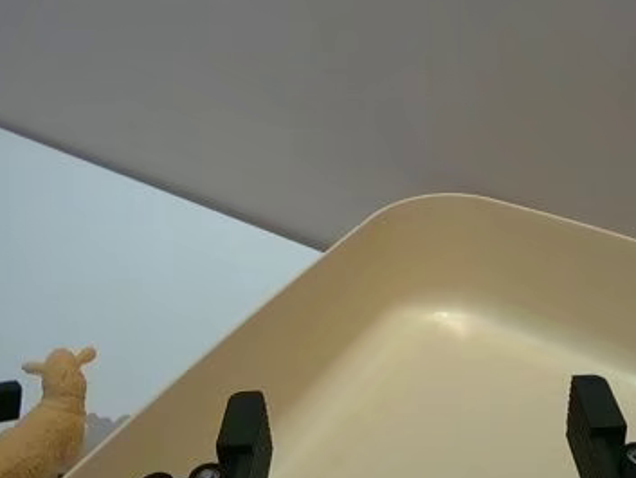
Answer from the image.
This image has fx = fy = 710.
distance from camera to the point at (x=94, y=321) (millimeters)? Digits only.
477
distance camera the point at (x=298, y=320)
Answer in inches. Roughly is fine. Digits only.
14
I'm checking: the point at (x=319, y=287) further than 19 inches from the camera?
No
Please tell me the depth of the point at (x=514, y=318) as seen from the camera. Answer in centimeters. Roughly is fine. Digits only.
39
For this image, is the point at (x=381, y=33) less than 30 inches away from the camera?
Yes
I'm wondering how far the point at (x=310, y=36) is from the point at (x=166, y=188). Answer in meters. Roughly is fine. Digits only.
0.23
